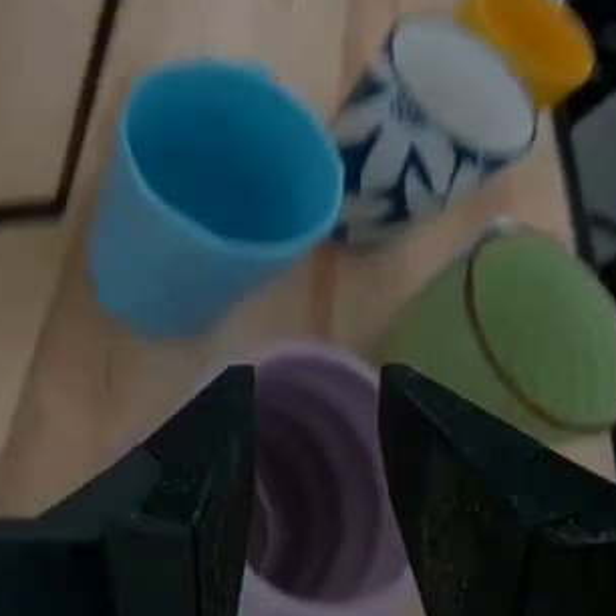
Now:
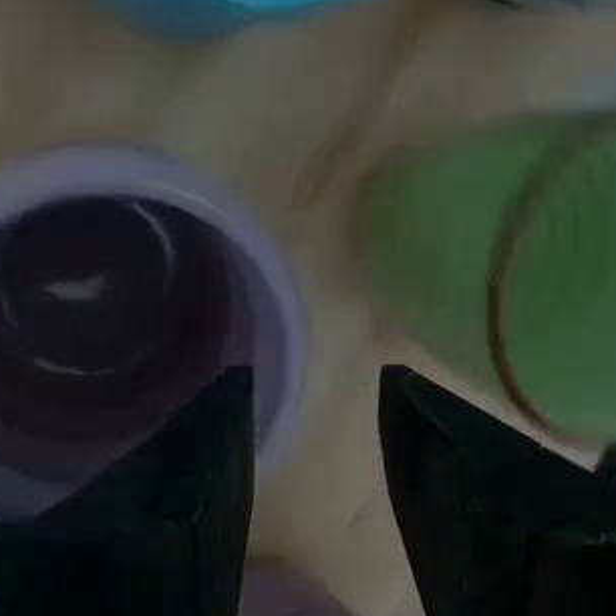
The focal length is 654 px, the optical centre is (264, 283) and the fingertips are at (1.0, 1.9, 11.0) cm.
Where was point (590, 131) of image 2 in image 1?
[473, 256]
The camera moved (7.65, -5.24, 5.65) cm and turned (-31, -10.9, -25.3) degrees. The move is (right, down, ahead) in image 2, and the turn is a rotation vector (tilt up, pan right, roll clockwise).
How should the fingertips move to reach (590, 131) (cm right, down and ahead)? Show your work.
In image 1: (473, 256)
Lens distortion: small
Corrected for the turn = (473, 256) rotated by (31, 10.9, 25.3) degrees = (743, 4)
Shift in x = 743 - 590 = 153 px
Pixels from centre = 743 - 264 = 479 px
Depth = (focal length · move right - pixels from centre · move ahead) / shift = (654 · 7.65 - 479 · 5.65) / 153 = (5003.1 - 2706.35) / 153 = 2296.75 / 153 = 15.0 cm
Right of the camera = (x - centre x) · depth / focal length = (590 - 264) · 15.0 / 654 = 7.5 cm
Down from the camera = (y - centre y) · depth / focal length = (131 - 283) · 15.0 / 654 = -3.5 cm
Offset = (right, down, depth) - fingertips = (7.5, -3.5, 15.0) - (1.0, 1.9, 11.0) = (6.5, -5.4, 4.0) cm
Between the fingers? no
